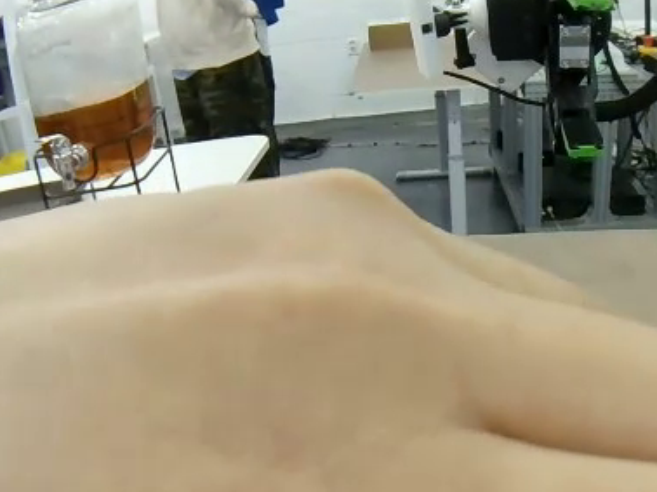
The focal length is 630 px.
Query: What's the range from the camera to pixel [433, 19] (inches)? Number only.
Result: 17.5
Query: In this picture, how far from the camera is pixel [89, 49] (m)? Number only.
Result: 0.678
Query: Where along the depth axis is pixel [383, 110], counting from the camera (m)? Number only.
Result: 4.274
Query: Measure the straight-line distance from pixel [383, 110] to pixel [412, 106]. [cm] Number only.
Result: 20.5
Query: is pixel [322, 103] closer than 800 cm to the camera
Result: yes
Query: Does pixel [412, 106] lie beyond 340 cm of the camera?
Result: yes
